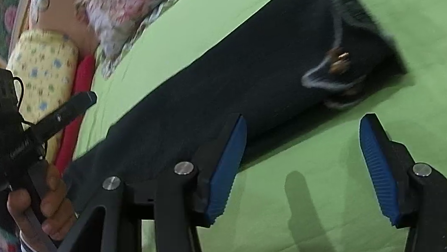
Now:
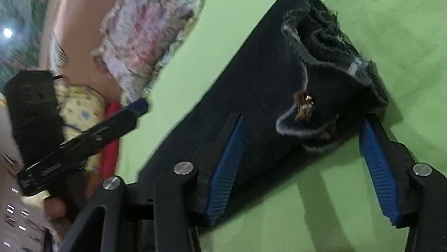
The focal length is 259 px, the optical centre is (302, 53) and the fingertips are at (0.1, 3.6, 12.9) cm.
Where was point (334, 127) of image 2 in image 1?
[360, 86]
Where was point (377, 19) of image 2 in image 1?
[400, 4]
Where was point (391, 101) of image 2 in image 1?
[411, 70]
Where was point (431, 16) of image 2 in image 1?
out of view
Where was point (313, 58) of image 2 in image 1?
[354, 21]
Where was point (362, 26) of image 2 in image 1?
[385, 8]
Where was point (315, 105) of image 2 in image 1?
[351, 62]
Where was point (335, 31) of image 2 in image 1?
[363, 7]
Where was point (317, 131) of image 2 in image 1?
[346, 86]
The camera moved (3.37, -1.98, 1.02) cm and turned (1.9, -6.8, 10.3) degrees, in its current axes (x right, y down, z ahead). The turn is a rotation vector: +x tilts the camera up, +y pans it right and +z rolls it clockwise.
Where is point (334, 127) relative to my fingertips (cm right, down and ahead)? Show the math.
Same point in image 1: (360, 86)
Lens distortion: small
Without the rotation = (360, 86) rotated by (-1.9, 6.8, -10.3) degrees = (400, 82)
Disparity in x = 400 - 334 = 66 px
Pixels from centre = 400 - 302 = 98 px
Depth = (focal length * move right - pixels from centre * move ahead) / disparity = (259 * 3.37 - 98 * 1.02) / 66 = (872.83 - 99.96) / 66 = 772.87 / 66 = 11.7 cm
Right of the camera = (x - centre x) * depth / focal length = (334 - 302) * 11.7 / 259 = 1.4 cm
Down from the camera = (y - centre y) * depth / focal length = (127 - 53) * 11.7 / 259 = 3.3 cm
Offset = (right, down, depth) - fingertips = (1.4, 3.3, 11.7) - (0.1, 3.6, 12.9) = (1.3, -0.3, -1.2) cm
Between the fingers? yes
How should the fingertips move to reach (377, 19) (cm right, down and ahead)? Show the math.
Same point in image 1: (400, 4)
Lens distortion: too large to triangulate
Depth by eye ≈ 14.0 cm
Right of the camera ≈ 4.2 cm
Down from the camera ≈ -1.9 cm
Offset = (right, down, depth) - fingertips = (4.2, -1.9, 14.0) - (0.1, 3.6, 12.9) = (4.1, -5.5, 1.1) cm
Between the fingers? no
